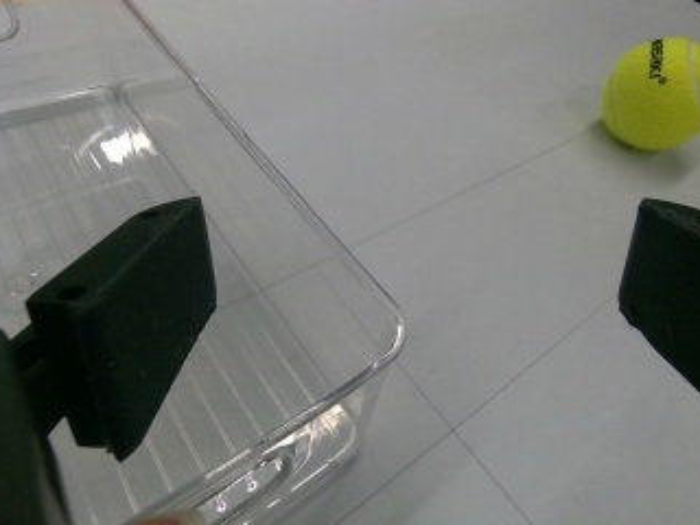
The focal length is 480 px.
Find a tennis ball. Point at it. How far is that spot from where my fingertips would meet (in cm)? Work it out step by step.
Where the fingertips would meet: at (408, 242), depth ≈ 10.8 cm
Tennis ball: at (666, 82), depth ≈ 26.8 cm
Forward = object depth - fingertip depth = 26.8 - 10.8 = 16.0 cm
Right of the fingertips ≈ 15.4 cm
Down from the fingertips ≈ -9.8 cm
Total distance = √(forward² + right² + down²) = √(16.0² + 15.4² + (-9.8)²) = 24.3 cm
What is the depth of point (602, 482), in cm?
16.8
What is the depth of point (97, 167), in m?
0.228
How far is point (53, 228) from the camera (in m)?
0.200
